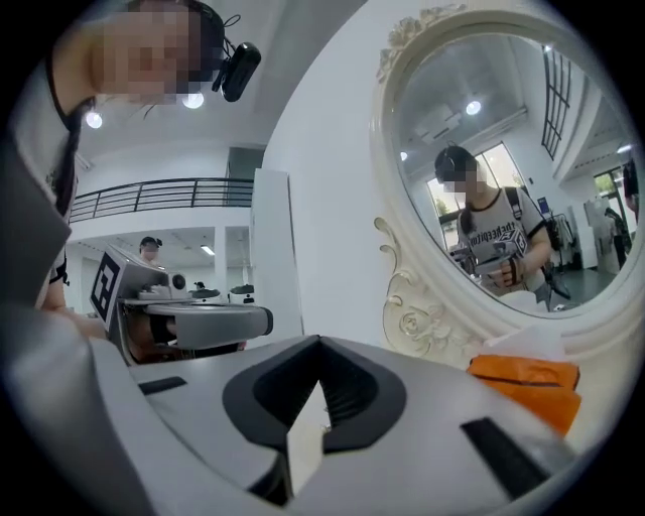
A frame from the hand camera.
Input: whats closer to the camera the point at (x=320, y=238) or the point at (x=225, y=292)
Output: The point at (x=320, y=238) is nearer.
Input: Distance from camera: which is greater, the point at (x=363, y=313) or the point at (x=318, y=326)?
Output: The point at (x=318, y=326) is deeper.
Input: If you stretched a string from the point at (x=318, y=326) straight to the point at (x=225, y=292), how long would it be? No need to be exact.
Output: Approximately 272 cm.
